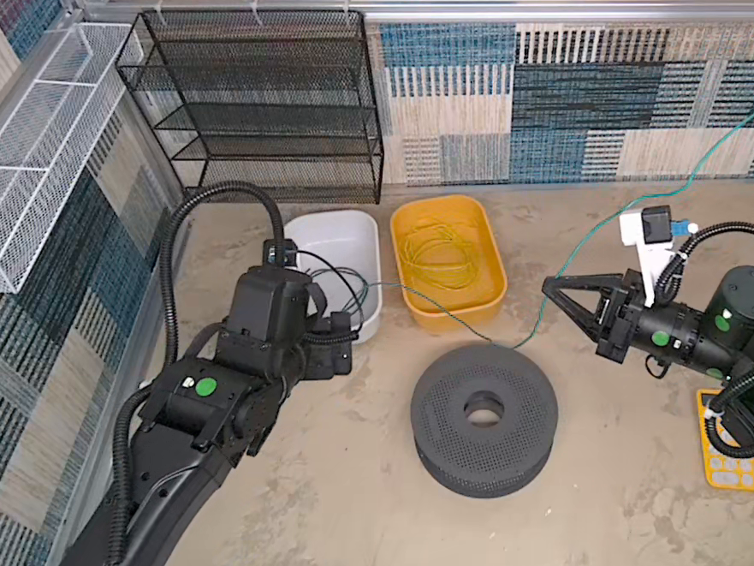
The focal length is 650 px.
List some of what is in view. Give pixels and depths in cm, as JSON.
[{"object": "black wire shelf rack", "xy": [258, 106], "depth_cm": 113.0}]
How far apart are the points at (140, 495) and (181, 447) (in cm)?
3.9
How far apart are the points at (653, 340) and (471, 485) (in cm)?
38.3
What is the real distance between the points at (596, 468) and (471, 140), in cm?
61.1
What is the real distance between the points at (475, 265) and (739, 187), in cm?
56.7
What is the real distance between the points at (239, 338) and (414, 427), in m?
0.374
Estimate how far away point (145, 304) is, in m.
1.130
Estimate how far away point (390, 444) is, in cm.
91.4
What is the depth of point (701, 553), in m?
0.819
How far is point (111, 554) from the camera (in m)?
0.422
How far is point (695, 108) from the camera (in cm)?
116.1
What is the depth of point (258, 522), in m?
0.844
